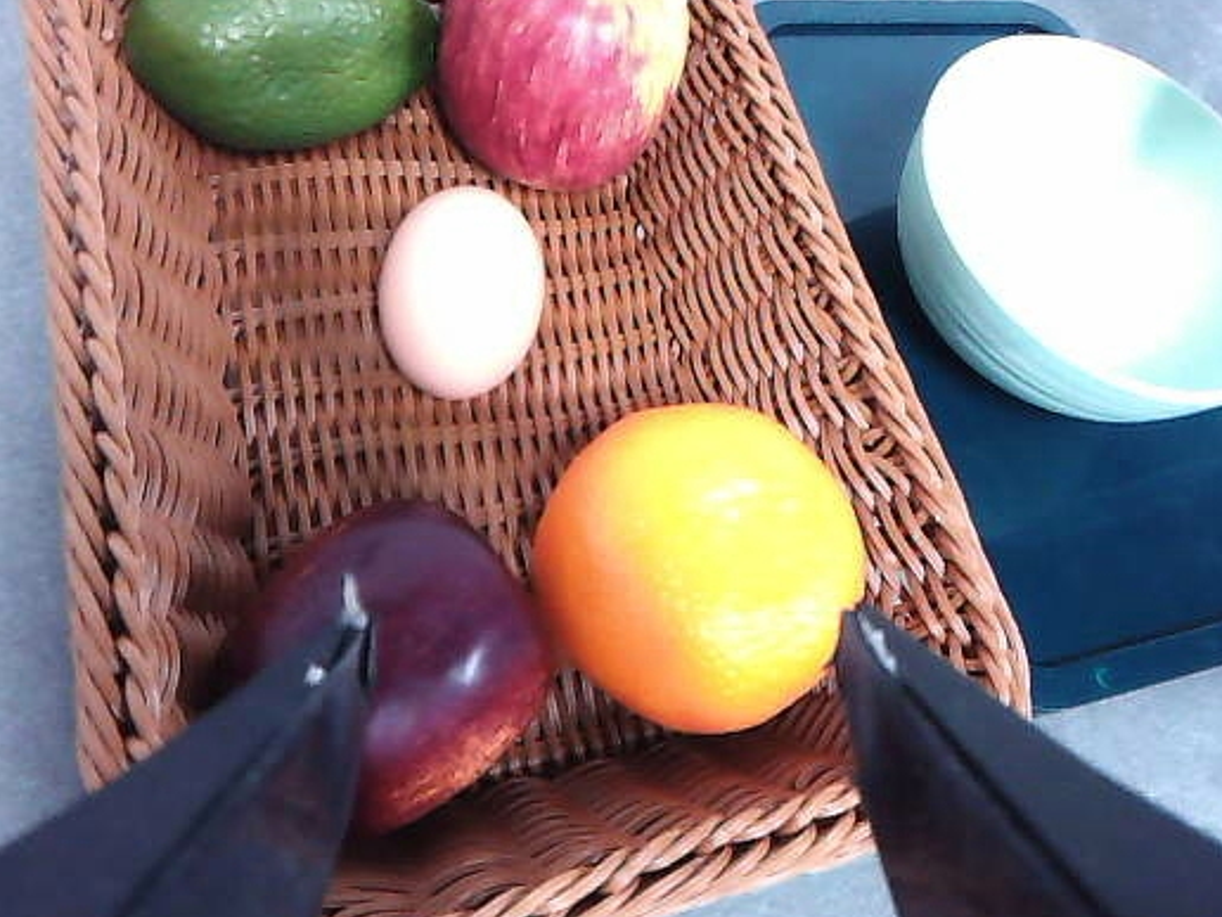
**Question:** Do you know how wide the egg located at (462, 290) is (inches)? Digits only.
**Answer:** 1.7

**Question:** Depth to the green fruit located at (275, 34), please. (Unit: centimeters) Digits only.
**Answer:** 27.9

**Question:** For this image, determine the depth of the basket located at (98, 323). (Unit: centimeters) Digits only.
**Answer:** 22.6

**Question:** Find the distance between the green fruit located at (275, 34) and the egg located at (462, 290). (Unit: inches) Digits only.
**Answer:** 3.3

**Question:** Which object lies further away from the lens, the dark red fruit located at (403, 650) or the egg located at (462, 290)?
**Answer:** egg

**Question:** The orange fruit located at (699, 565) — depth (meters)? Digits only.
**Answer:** 0.232

